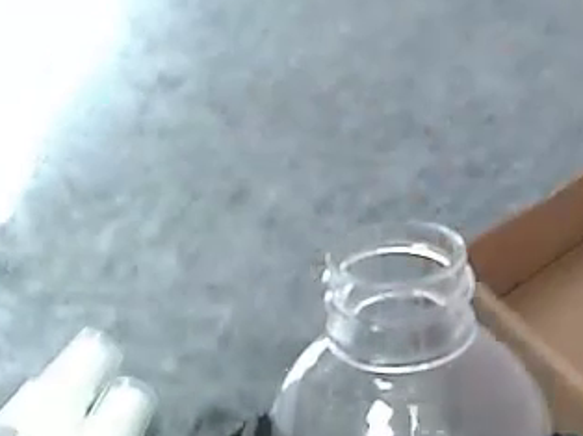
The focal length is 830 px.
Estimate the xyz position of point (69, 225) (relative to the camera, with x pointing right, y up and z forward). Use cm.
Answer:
(-7.9, -0.3, 31.6)

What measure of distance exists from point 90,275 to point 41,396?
5.8 centimetres

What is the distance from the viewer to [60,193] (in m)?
0.326

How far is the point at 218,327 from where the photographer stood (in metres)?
0.289

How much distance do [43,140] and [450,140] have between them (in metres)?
0.165

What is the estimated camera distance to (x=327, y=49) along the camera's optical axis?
0.400 meters

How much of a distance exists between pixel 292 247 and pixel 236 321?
39mm

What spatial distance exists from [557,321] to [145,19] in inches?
9.22

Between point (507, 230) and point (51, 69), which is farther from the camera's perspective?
point (51, 69)

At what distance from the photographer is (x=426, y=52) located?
0.403 m

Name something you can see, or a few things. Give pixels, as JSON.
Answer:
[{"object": "uncapped clear bottle", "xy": [413, 396]}]

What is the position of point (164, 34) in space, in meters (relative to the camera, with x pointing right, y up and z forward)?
(-0.057, 0.083, 0.398)

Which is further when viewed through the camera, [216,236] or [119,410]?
[216,236]

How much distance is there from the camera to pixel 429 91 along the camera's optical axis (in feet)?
1.255

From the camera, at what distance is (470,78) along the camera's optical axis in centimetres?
39.2

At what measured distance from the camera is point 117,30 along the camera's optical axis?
39.8 centimetres

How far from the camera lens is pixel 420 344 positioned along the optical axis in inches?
4.47

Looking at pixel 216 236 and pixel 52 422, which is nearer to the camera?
pixel 52 422
